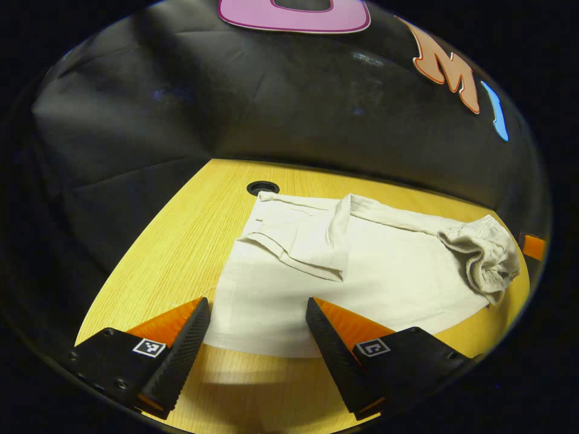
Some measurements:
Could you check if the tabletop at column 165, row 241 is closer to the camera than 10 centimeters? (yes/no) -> No
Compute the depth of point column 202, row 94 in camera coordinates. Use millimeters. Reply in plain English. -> Relative to the camera, point column 202, row 94 sits at a depth of 262 millimeters.
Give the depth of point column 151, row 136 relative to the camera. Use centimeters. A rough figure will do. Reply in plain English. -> The camera sees point column 151, row 136 at a depth of 27 centimeters.
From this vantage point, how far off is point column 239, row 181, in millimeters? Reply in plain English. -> From the lens, point column 239, row 181 is about 333 millimeters away.
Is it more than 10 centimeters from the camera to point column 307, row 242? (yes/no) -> Yes
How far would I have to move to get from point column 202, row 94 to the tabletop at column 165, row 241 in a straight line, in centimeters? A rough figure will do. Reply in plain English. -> The tabletop at column 165, row 241 lies at a distance from point column 202, row 94 of about 30 centimeters.
